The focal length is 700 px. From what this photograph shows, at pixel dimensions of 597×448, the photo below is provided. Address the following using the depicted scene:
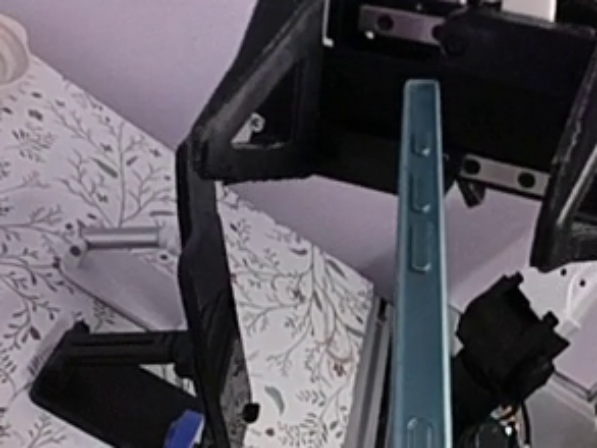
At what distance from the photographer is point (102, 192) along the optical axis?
2.014 feet

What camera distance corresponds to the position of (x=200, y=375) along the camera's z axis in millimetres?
375

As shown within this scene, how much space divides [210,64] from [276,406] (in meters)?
0.40

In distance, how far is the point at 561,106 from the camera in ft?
0.68

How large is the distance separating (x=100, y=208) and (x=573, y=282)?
40.3cm

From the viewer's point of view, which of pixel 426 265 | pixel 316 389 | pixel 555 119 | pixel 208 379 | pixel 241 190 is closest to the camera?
pixel 426 265

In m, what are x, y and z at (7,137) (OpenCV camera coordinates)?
(-0.266, -0.077, 0.593)

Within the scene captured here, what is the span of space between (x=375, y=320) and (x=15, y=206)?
37.6 centimetres

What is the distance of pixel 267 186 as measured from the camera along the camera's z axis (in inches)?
30.39

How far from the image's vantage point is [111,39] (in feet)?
2.50

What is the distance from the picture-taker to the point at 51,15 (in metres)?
0.76

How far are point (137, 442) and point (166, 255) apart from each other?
0.21 m

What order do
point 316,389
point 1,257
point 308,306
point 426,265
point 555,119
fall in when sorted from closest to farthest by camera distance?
point 426,265 < point 555,119 < point 1,257 < point 316,389 < point 308,306

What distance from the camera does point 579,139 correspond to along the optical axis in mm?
161

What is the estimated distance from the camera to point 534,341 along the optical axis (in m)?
0.52

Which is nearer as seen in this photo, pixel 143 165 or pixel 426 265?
pixel 426 265

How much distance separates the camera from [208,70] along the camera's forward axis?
752 mm

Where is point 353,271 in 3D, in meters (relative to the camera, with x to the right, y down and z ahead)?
(0.060, 0.053, 0.761)

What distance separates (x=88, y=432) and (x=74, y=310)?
10.6 cm

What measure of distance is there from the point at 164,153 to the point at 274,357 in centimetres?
27.8

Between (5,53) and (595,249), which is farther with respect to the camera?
(5,53)

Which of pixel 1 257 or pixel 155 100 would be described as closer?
pixel 1 257

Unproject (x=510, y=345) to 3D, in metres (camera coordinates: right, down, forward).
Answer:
(0.168, 0.098, 0.531)
